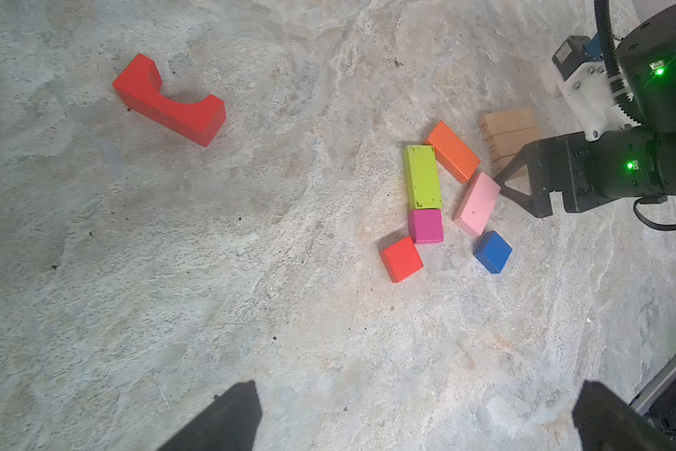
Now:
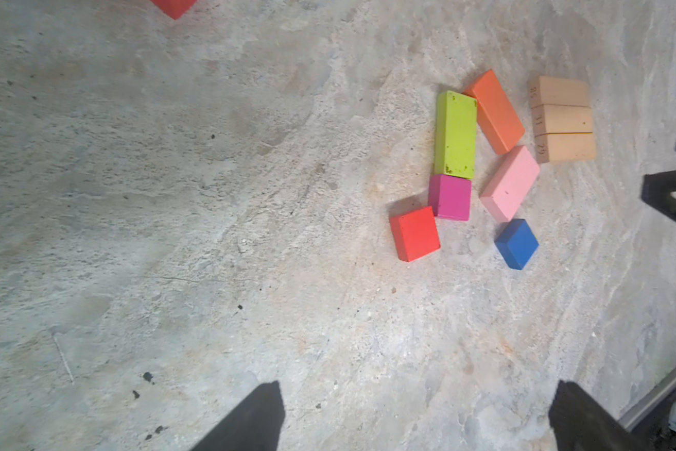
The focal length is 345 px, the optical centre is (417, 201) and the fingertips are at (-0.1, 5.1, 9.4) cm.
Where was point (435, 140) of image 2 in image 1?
[406, 185]
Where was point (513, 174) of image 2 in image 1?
[476, 197]
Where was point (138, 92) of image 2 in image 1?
[188, 200]
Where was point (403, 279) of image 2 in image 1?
[398, 297]
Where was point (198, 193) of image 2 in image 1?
[235, 260]
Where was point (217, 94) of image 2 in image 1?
[239, 189]
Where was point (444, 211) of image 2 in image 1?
[421, 237]
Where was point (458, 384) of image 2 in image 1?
[463, 379]
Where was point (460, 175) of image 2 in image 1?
[429, 207]
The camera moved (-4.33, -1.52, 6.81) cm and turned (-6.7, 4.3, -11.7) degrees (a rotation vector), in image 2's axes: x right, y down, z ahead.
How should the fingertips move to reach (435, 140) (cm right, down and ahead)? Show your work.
Match in image 1: (406, 185)
Lens distortion: small
Without the rotation = (406, 185) rotated by (6.7, -4.3, 11.7) degrees = (388, 140)
Disparity in x = 388 - 435 = -47 px
Pixels from centre = 388 - 417 = -29 px
Depth = (focal length × move right - pixels from centre × move ahead) / disparity = (345 × (-4.33) - (-29) × 6.81) / (-47) = (-1493.85 - (-197.49)) / (-47) = -1296.36 / (-47) = 27.6 cm
Right of the camera ≈ 1.4 cm
Down from the camera ≈ -4.5 cm
From the fingertips = (right, down, depth) - fingertips = (1.4, -4.5, 27.6) - (-0.1, 5.1, 9.4) = (1.5, -9.6, 18.2) cm
Between the fingers? no
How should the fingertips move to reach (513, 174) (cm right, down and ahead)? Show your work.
Match in image 1: (476, 197)
Lens distortion: small
Without the rotation = (476, 197) rotated by (6.7, -4.3, 11.7) degrees = (454, 166)
Disparity in x = 454 - 513 = -59 px
Pixels from centre = 454 - 417 = 37 px
Depth = (focal length × move right - pixels from centre × move ahead) / disparity = (345 × (-4.33) - 37 × 6.81) / (-59) = (-1493.85 - 251.97) / (-59) = -1745.82 / (-59) = 29.6 cm
Right of the camera ≈ 8.2 cm
Down from the camera ≈ -2.1 cm
From the fingertips = (right, down, depth) - fingertips = (8.2, -2.1, 29.6) - (-0.1, 5.1, 9.4) = (8.3, -7.2, 20.2) cm
Between the fingers? no
